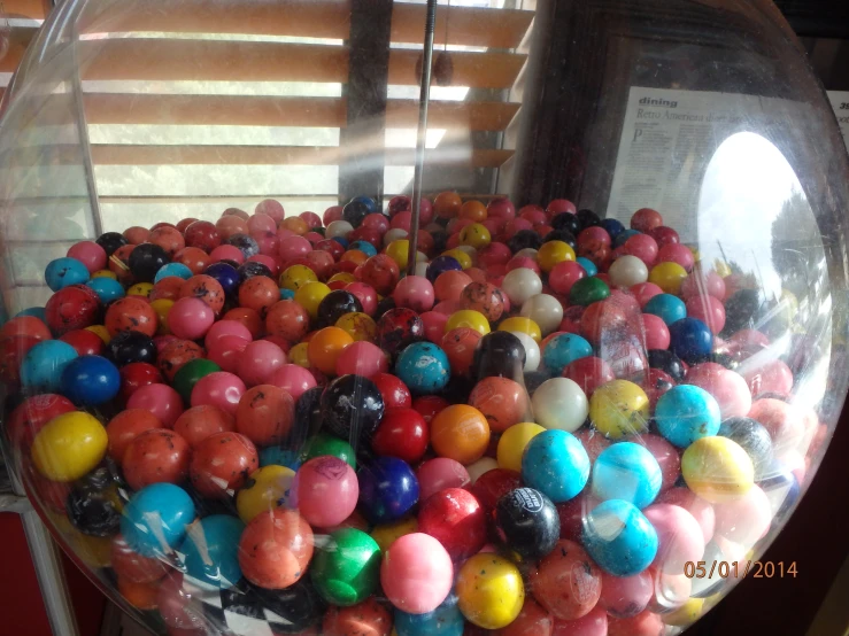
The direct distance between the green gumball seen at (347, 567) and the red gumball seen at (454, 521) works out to 3.5 centimeters.
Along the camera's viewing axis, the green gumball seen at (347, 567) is 27.5 centimeters out.
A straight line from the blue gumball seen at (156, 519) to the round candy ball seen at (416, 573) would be 8.2 centimeters long.
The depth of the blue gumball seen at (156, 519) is 28.3 centimeters.
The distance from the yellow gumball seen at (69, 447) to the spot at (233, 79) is 14.7 centimeters.
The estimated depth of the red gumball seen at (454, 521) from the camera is 28.2 centimeters.
